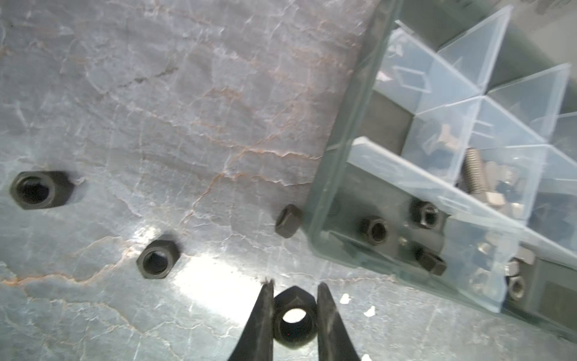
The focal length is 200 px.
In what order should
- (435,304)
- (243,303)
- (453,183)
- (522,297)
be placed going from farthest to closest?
(522,297)
(435,304)
(243,303)
(453,183)

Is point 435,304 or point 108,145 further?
point 435,304

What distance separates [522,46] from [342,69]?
0.14 meters

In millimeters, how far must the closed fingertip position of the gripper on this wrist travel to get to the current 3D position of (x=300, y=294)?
4

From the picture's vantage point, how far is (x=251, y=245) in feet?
0.51

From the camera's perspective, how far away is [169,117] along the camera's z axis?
140mm

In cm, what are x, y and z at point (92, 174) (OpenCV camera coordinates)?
(-13.2, -0.2, 13.1)

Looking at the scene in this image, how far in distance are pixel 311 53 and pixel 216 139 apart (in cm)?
10.0

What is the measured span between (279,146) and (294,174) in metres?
0.02

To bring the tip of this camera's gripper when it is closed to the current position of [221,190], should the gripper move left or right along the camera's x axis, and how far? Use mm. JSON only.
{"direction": "left", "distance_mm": 54}

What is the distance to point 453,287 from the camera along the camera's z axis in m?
0.17

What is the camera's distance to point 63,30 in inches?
4.93

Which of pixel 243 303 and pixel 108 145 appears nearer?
pixel 108 145

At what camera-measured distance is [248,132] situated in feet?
0.51

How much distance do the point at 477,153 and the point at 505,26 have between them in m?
0.09

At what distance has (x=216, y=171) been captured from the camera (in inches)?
5.86

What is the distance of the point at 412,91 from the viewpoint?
15.8 cm

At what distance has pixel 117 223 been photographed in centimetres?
13.5

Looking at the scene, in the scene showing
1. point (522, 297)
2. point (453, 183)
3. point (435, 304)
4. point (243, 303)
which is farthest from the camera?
point (522, 297)

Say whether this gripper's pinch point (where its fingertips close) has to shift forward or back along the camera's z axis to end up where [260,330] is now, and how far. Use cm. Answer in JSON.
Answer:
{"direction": "back", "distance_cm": 2.9}

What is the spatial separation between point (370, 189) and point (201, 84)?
0.513 ft

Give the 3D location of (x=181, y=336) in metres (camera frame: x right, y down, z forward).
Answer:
(-0.083, 0.107, 0.146)

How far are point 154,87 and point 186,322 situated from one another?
15.8 centimetres

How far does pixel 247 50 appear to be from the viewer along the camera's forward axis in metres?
0.15

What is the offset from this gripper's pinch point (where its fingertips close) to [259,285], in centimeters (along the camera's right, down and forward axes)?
(-2.7, 2.8, 6.5)

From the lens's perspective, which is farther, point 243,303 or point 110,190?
point 243,303

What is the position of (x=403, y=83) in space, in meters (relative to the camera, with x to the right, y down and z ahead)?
(0.083, -0.067, 0.154)
